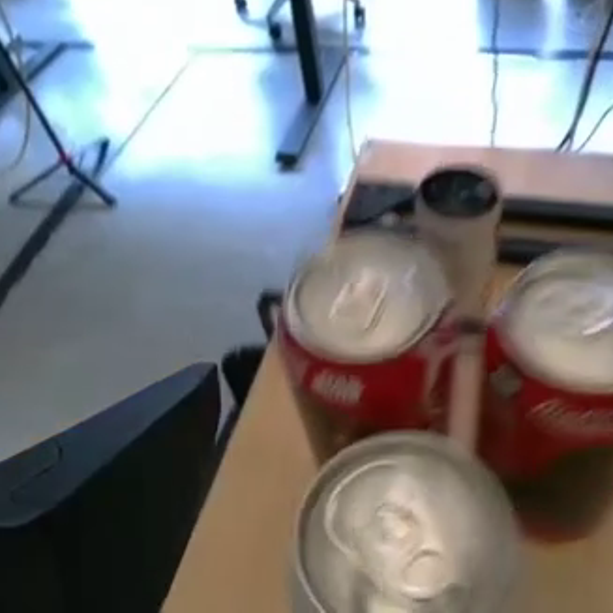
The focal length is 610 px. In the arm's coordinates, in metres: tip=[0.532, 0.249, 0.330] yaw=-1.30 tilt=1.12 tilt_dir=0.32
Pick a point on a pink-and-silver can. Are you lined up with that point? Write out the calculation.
Pink-and-silver can: pixel (405, 529)
Where the gripper would land if lowered straight down: (424, 532)
Gap right in the picture ~ -0.005 m
Gap up in the picture ~ 0.000 m
Picture right, in the arm's axes = (cos(yaw), sin(yaw)) = (cos(-1.30), sin(-1.30)) = (0.267, -0.964)
Picture up, in the arm's axes = (-sin(yaw), cos(yaw)) = (0.964, 0.267)
Move = gap right * picture right + gap up * picture up = -0.005 * (0.267, -0.964) + 0.000 * (0.964, 0.267) = (-0.001, 0.005) m
Goal = tip + move = (0.532, 0.249) + (-0.001, 0.005) = (0.531, 0.254) m
Length of the move = sqrt((-0.001)**2 + 0.005**2) = 0.005 m
Lined up (within 0.02 m)? 0.005 < 0.02, so yes
